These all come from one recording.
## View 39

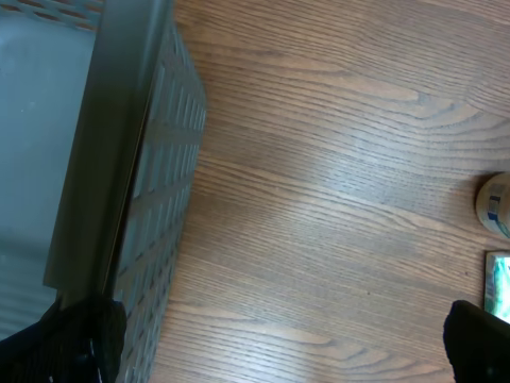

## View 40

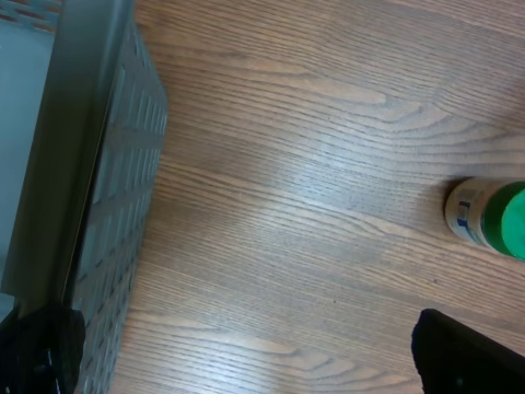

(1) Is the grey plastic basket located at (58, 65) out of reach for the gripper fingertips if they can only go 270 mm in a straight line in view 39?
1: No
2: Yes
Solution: 2
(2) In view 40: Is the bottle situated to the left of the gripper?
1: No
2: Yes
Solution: 1
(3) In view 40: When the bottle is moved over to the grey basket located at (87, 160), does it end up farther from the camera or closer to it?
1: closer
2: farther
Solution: 1
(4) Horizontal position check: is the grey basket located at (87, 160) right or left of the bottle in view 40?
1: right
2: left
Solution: 2
